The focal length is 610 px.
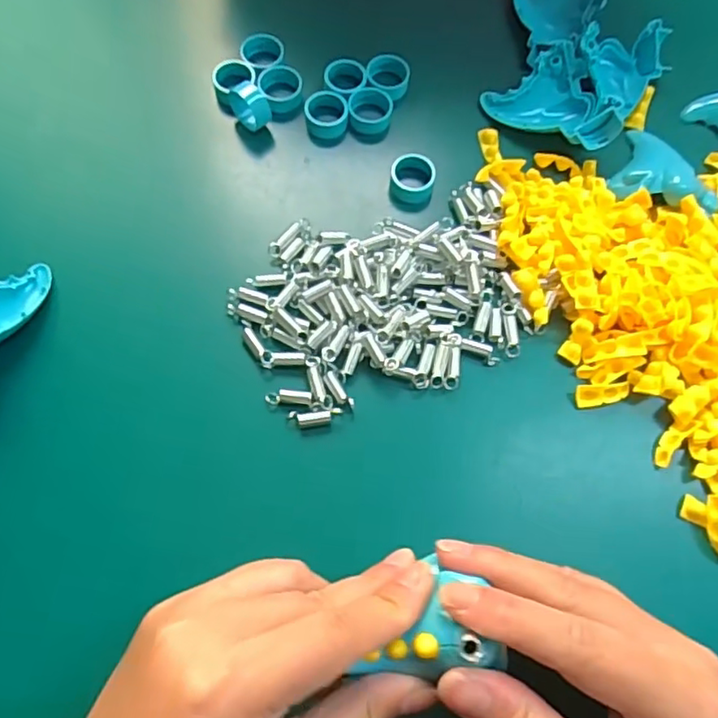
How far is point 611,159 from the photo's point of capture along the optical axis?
0.370 metres

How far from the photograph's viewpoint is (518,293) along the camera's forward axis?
1.038 ft

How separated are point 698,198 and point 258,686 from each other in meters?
0.328

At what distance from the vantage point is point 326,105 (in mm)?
362

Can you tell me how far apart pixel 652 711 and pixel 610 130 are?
28.8 centimetres

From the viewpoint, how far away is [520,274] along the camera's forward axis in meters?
0.317

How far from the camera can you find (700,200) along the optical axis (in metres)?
0.340

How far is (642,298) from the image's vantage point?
0.985 ft

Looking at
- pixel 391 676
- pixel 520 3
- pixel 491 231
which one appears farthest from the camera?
pixel 520 3

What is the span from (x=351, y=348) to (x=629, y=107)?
23.2cm

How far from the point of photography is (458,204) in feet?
1.121

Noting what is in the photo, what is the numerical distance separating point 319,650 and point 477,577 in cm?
6.6

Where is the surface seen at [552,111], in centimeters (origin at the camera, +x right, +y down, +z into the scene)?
(11.6, -14.9, 36.8)

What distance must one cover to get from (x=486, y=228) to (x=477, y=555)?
179mm

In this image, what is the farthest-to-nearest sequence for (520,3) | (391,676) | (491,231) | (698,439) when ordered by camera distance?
1. (520,3)
2. (491,231)
3. (698,439)
4. (391,676)

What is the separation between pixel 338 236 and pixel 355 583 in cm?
17.9

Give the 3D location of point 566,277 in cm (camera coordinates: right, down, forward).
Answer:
(10.7, -4.2, 31.6)

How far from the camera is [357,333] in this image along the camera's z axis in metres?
0.306

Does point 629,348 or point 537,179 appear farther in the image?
point 537,179

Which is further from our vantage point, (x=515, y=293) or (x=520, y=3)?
(x=520, y=3)

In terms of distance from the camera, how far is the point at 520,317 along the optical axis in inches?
12.57

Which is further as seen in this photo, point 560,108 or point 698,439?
point 560,108

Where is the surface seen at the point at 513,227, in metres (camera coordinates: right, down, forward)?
(0.083, -0.071, 0.331)
